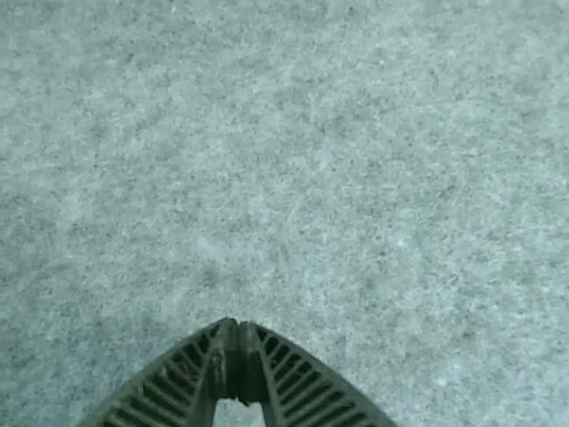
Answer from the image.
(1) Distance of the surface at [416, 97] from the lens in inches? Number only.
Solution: 8.3
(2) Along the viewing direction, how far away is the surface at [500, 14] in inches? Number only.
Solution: 8.9
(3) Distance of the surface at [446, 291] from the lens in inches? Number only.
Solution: 6.9
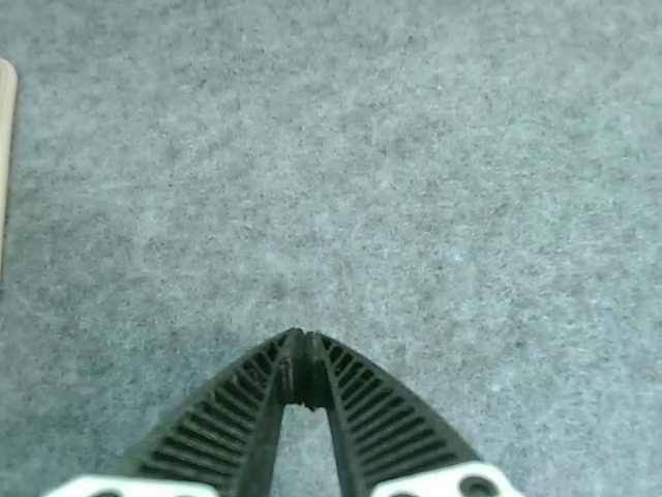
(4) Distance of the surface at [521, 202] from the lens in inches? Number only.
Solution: 7.5
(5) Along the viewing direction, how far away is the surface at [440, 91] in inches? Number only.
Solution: 8.4
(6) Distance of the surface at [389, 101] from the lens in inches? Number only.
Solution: 8.3
